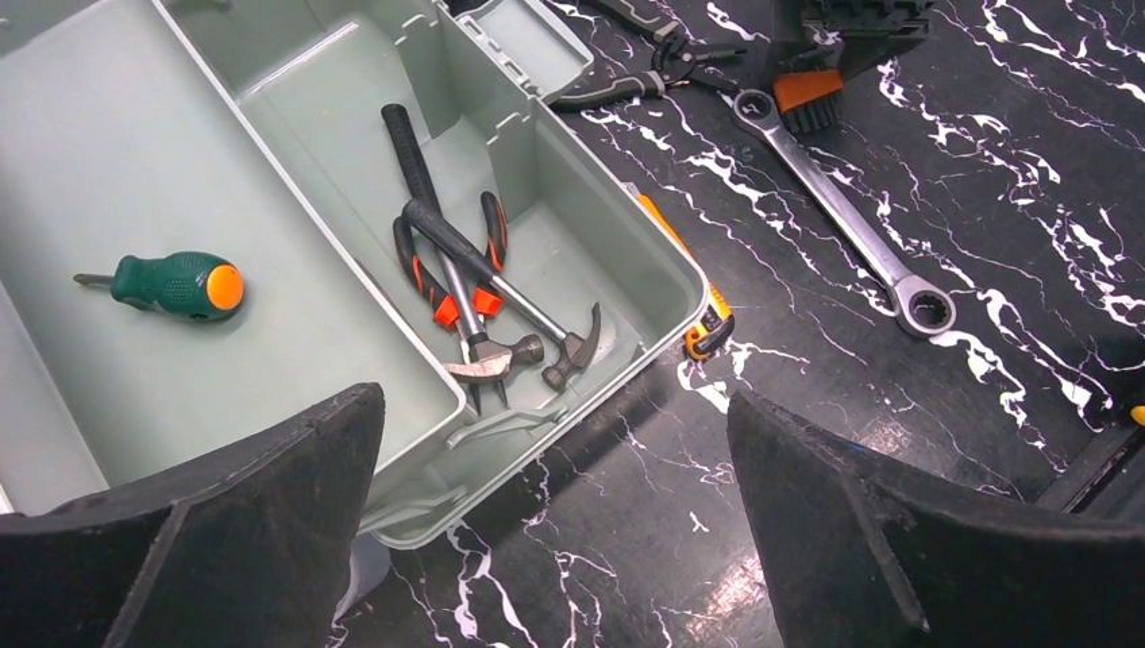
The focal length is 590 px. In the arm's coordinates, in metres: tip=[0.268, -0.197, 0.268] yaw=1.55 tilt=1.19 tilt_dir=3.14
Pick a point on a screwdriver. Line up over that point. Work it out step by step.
Screwdriver: at (184, 284)
Going straight down, the gripper lands at: (574, 474)
Gap right in the image: about -0.183 m
Gap up in the image: about 0.077 m
Image right, in the arm's axes = (cos(yaw), sin(yaw)) = (cos(1.55), sin(1.55)) = (0.021, 1.000)
Image up, in the arm's axes = (-sin(yaw), cos(yaw)) = (-1.000, 0.021)
Move = gap right * image right + gap up * image up = -0.183 * (0.021, 1.000) + 0.077 * (-1.000, 0.021) = (-0.081, -0.181) m
Goal = tip + move = (0.268, -0.197) + (-0.081, -0.181) = (0.187, -0.378) m
Distance to move = sqrt((-0.081)^2 + (-0.181)^2) = 0.198 m
Already lined up (within 0.02 m)? 0.198 >= 0.02, so no
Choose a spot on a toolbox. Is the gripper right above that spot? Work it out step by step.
Toolbox: at (192, 128)
Going straight down, the gripper lands at: (574, 474)
Gap right in the image: about -0.216 m
Gap up in the image: about 0.184 m
Image right, in the arm's axes = (cos(yaw), sin(yaw)) = (cos(1.55), sin(1.55)) = (0.021, 1.000)
Image up, in the arm's axes = (-sin(yaw), cos(yaw)) = (-1.000, 0.021)
Move = gap right * image right + gap up * image up = -0.216 * (0.021, 1.000) + 0.184 * (-1.000, 0.021) = (-0.189, -0.212) m
Goal = tip + move = (0.268, -0.197) + (-0.189, -0.212) = (0.079, -0.409) m
Distance to move = sqrt((-0.189)^2 + (-0.212)^2) = 0.284 m
Lined up (within 0.02 m)? 0.284 >= 0.02, so no
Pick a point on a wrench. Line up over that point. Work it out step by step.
Wrench: at (924, 307)
Going straight down, the gripper lands at: (574, 474)
Gap right in the image: about 0.249 m
Gap up in the image: about 0.113 m
Image right, in the arm's axes = (cos(yaw), sin(yaw)) = (cos(1.55), sin(1.55)) = (0.021, 1.000)
Image up, in the arm's axes = (-sin(yaw), cos(yaw)) = (-1.000, 0.021)
Move = gap right * image right + gap up * image up = 0.249 * (0.021, 1.000) + 0.113 * (-1.000, 0.021) = (-0.108, 0.251) m
Goal = tip + move = (0.268, -0.197) + (-0.108, 0.251) = (0.160, 0.054) m
Distance to move = sqrt((-0.108)^2 + 0.251^2) = 0.273 m
Already lined up (within 0.02 m)? 0.273 >= 0.02, so no
